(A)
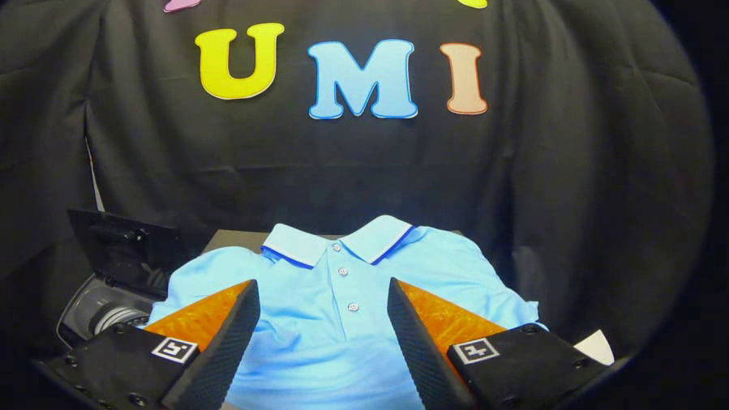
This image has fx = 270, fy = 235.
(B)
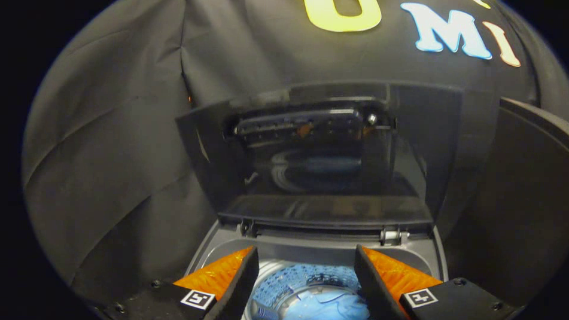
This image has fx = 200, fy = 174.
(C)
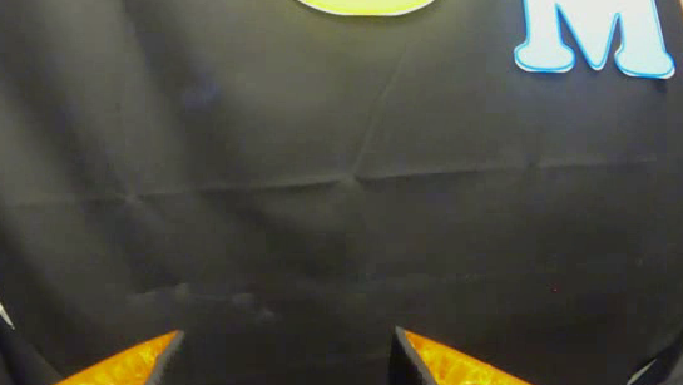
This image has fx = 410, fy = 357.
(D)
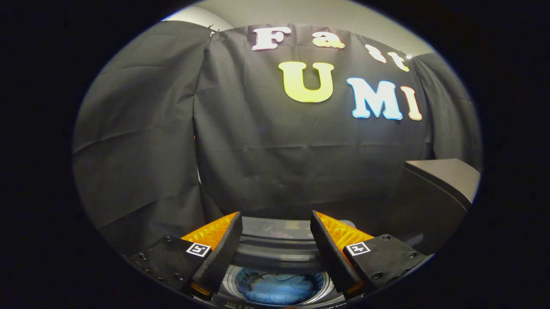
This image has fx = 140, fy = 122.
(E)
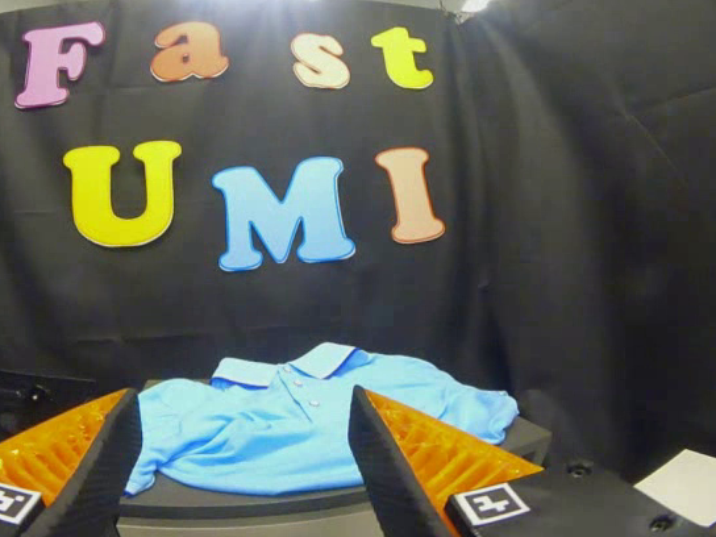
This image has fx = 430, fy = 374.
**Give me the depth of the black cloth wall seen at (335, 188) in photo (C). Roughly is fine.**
~24 inches

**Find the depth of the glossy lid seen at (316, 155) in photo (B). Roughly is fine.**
~9 inches

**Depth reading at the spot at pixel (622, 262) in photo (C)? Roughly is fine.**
~27 inches

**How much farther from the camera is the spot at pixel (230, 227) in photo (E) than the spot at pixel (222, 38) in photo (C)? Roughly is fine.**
21 inches

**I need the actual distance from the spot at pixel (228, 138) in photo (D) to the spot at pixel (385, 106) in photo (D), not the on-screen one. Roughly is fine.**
~37 inches

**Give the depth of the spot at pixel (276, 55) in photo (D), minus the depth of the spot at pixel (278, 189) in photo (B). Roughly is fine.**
14 inches

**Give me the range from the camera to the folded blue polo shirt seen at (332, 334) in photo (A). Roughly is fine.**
~7 inches

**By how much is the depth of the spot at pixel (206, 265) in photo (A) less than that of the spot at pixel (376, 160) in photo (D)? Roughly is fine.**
19 inches

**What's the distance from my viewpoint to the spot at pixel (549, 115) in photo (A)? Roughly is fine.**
~24 inches

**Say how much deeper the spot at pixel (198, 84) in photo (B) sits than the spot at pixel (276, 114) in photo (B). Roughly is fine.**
~17 inches

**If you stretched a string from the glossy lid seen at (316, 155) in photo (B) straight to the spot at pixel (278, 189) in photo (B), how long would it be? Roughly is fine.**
~3 inches

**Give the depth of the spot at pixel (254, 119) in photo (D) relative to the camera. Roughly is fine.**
~28 inches

